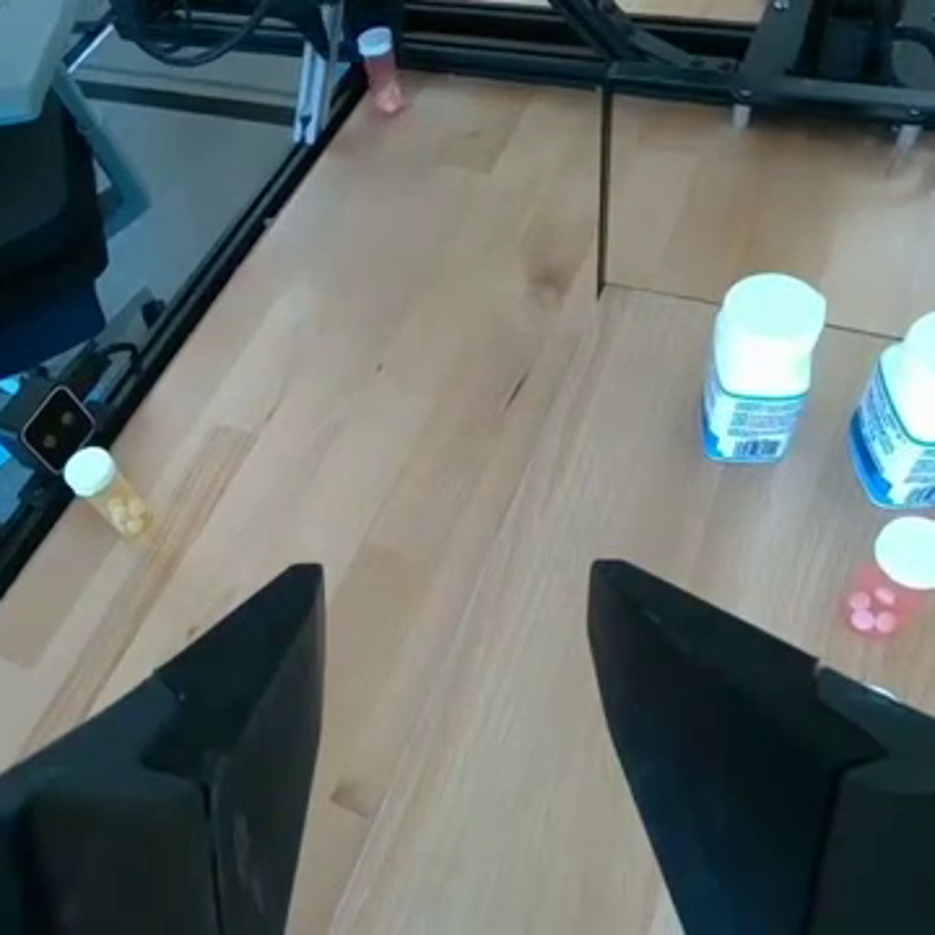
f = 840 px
**Question:** If this photo were printed as a transparency, would the small pink bottle at 915,562 appear on the right or left when viewed face-down?
**Answer:** Left

**Question:** Panning a tight window horizontally from the small pink bottle at 915,562 toward the white blue-labelled bottle at 770,323: is that a pan to the right or left?
**Answer:** Left

